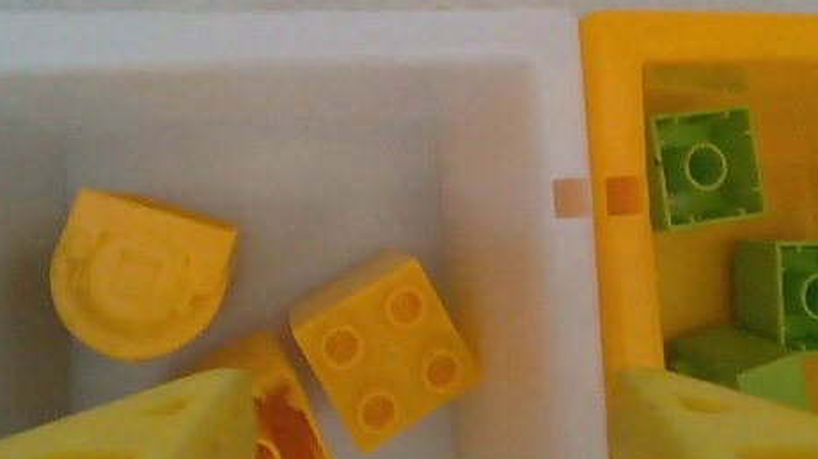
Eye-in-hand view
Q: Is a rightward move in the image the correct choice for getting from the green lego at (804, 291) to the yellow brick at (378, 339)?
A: No.
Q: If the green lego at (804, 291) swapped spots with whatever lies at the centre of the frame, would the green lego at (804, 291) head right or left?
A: Left.
